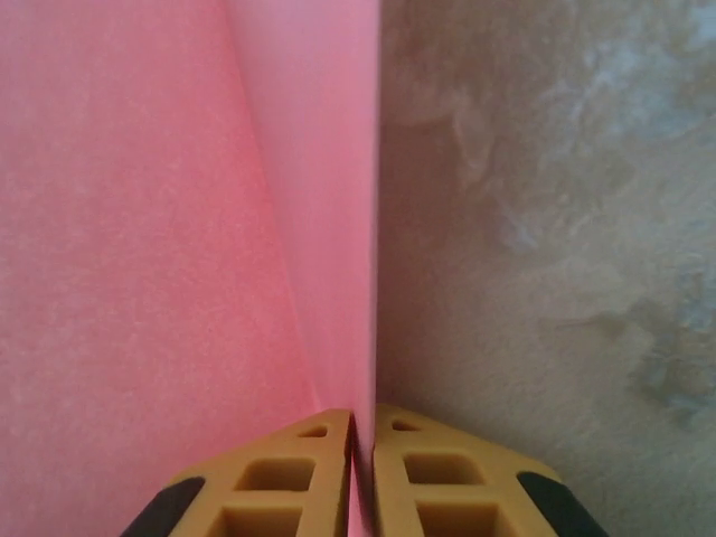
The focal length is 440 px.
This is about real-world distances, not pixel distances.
est. distance the point at (110, 346) to the point at (415, 191): 0.08 meters
the point at (383, 424) distance from the point at (506, 303): 0.03 meters
deeper of the point at (110, 346) and the point at (506, 303): the point at (110, 346)
depth reading for the point at (269, 162): 0.10 meters
estimated depth of the point at (355, 344): 0.09 meters
distance from the point at (410, 244) to the point at (355, 344): 0.02 meters
